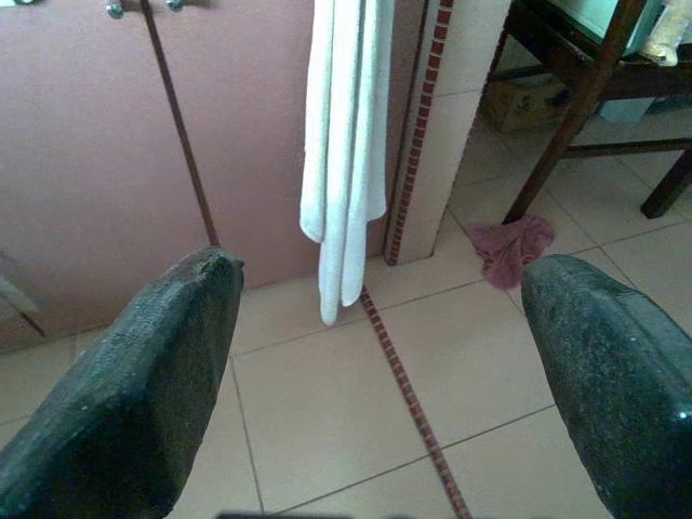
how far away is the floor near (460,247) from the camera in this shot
About 106.1cm.

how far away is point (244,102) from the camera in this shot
About 59.3cm.

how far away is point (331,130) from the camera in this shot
About 52.6cm.

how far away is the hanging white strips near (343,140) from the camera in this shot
About 53.7cm.

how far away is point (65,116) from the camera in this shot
About 53.1cm.

